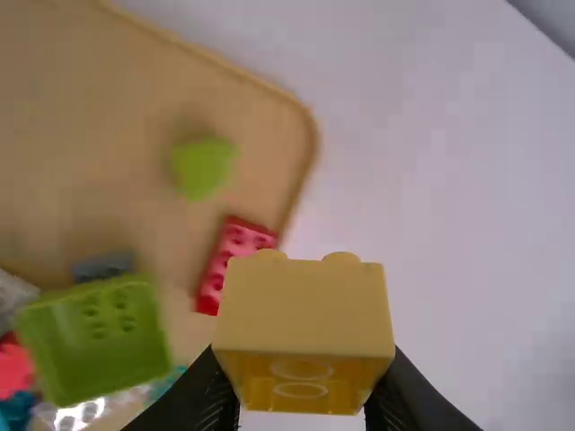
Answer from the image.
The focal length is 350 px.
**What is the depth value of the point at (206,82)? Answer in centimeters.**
20.7 centimeters

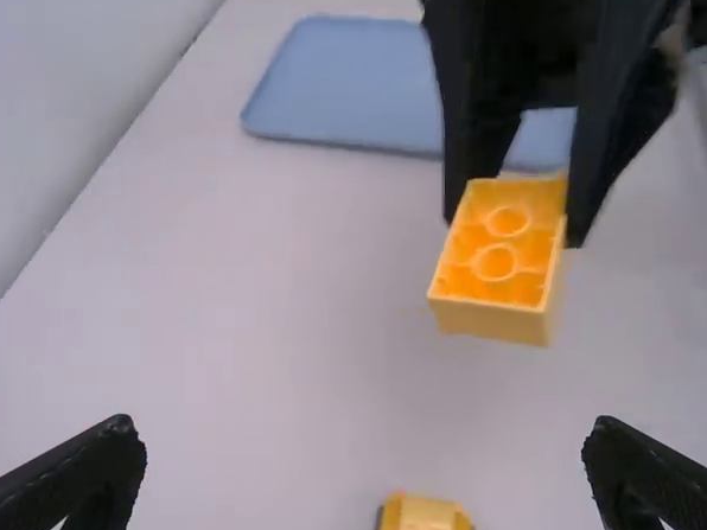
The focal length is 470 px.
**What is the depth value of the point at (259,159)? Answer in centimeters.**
52.8 centimeters

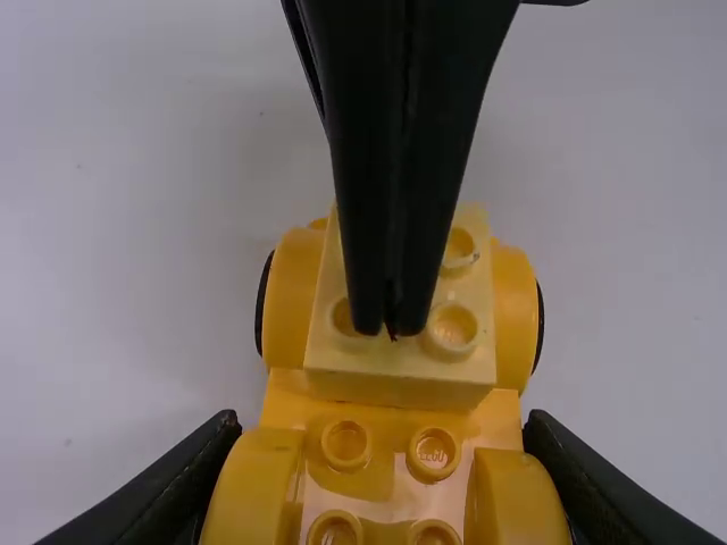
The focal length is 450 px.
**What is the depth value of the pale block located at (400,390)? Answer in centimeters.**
7.7 centimeters

